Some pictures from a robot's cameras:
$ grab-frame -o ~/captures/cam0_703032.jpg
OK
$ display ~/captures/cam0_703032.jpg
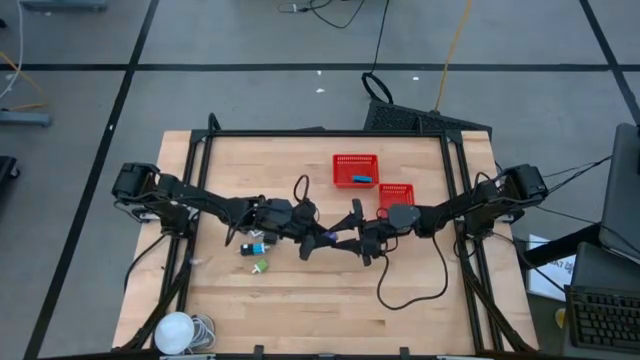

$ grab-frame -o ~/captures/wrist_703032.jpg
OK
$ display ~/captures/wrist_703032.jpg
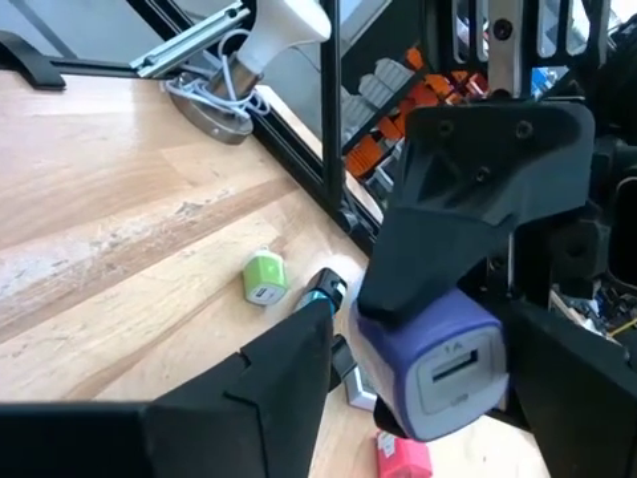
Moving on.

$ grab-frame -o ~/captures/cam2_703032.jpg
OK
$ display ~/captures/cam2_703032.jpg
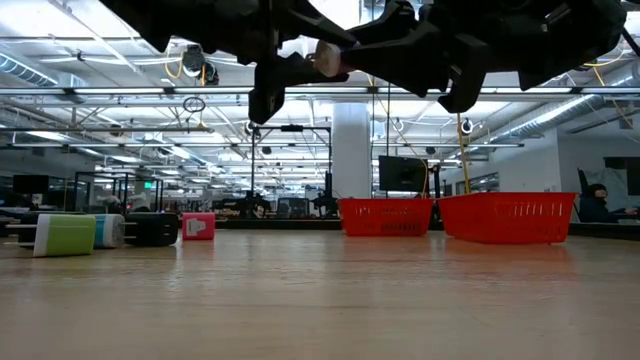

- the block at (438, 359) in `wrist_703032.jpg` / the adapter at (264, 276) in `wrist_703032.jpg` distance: 270 mm
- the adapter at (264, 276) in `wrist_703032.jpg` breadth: 35 mm
